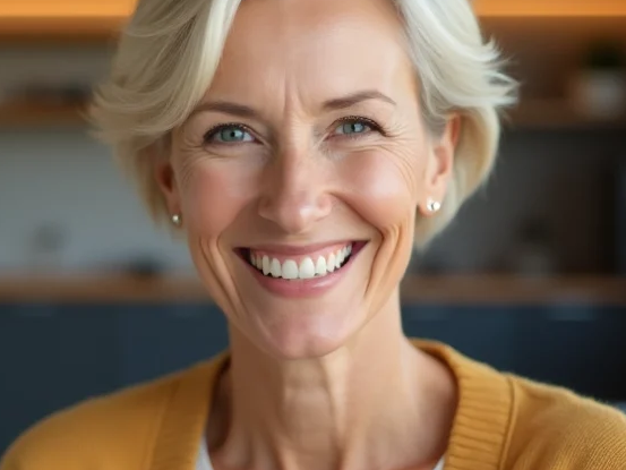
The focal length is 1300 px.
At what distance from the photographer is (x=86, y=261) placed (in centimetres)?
612

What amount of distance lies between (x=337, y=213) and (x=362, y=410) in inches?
9.2

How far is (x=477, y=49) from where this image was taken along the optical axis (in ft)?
4.40

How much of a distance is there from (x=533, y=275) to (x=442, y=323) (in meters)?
0.60

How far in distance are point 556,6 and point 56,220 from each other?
2478 mm

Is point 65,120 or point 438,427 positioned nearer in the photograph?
point 438,427

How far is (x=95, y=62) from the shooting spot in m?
6.03

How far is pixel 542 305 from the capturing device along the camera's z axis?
5489mm

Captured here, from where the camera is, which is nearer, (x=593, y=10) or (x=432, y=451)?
(x=432, y=451)

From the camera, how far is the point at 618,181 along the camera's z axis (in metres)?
5.62

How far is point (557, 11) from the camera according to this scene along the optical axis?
592 centimetres

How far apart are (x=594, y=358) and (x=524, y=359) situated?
29 centimetres

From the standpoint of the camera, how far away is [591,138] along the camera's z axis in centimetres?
619

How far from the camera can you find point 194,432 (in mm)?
1406

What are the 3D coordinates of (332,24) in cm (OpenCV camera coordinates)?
(2, -20, 123)

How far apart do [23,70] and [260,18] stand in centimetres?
500

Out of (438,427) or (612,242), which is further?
(612,242)

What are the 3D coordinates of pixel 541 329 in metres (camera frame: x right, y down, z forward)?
(0.94, 0.39, 5.50)

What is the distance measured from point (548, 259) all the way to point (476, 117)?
4.71m

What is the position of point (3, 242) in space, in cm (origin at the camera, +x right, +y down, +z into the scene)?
(-147, 4, 611)

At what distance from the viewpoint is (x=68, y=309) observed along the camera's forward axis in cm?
542
